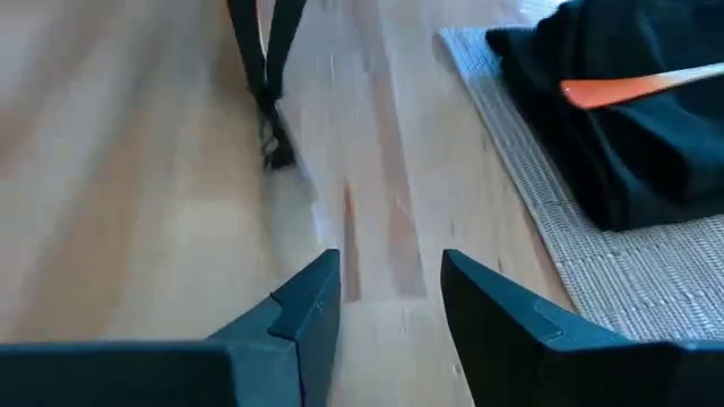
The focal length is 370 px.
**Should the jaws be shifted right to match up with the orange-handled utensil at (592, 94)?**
Yes.

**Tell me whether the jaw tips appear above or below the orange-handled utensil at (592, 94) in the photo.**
Below.

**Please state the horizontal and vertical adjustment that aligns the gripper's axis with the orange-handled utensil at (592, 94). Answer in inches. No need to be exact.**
right by 4 / up by 2

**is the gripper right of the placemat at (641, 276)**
No.

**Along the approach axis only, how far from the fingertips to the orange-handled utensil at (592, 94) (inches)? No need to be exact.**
3

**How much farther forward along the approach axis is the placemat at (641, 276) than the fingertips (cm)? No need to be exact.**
2

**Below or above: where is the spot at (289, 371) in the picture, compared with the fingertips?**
Below.

